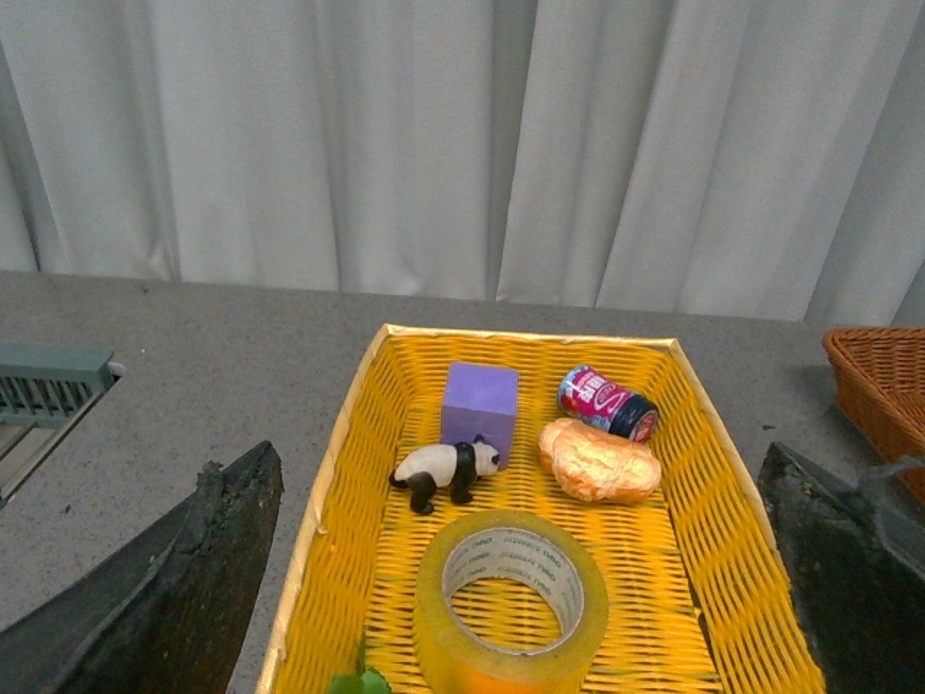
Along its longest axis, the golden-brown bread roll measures 9.2 cm.
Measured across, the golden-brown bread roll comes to 5.3 cm.
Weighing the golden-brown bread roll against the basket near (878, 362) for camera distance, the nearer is the golden-brown bread roll.
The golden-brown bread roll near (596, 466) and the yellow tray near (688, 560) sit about 9.2 cm from each other.
